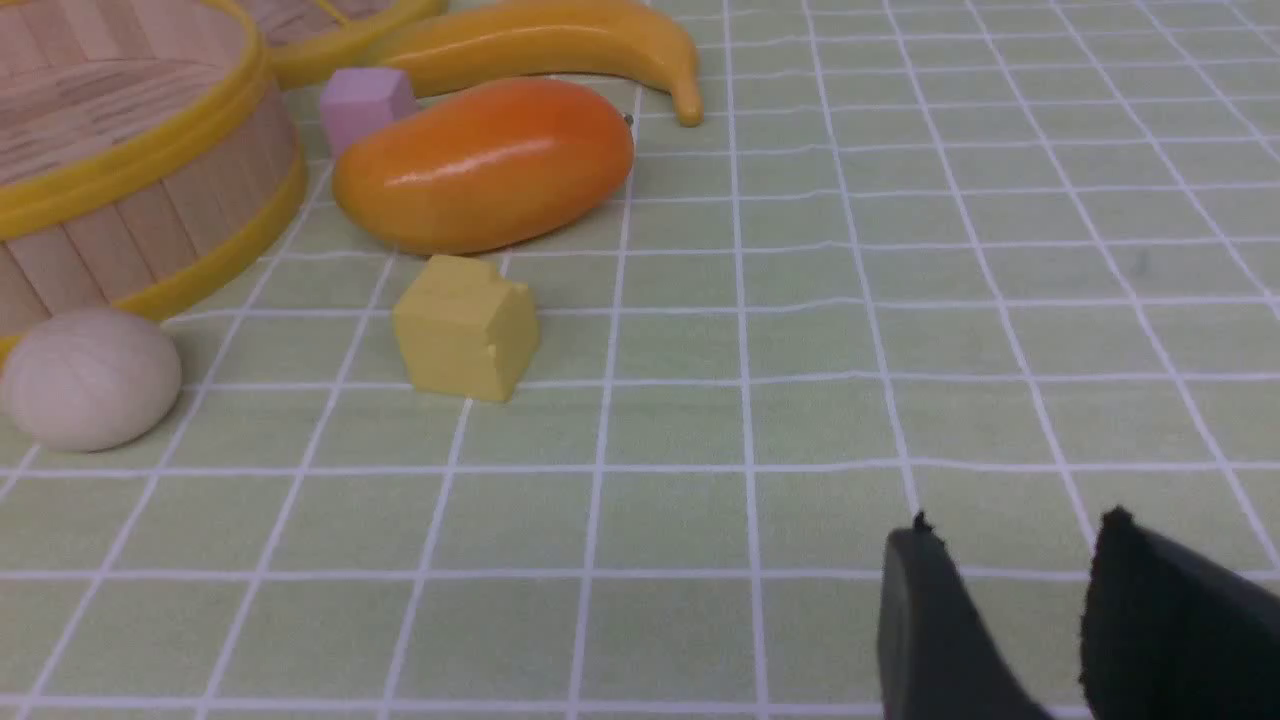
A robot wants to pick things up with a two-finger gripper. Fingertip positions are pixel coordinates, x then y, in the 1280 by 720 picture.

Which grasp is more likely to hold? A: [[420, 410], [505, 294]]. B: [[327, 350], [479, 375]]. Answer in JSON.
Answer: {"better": "A", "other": "finger_hits_object"}

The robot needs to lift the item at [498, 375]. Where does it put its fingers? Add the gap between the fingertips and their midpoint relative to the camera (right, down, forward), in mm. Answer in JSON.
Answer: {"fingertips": [[407, 396], [547, 311]], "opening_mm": 59, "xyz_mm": [-61, -8, 308]}

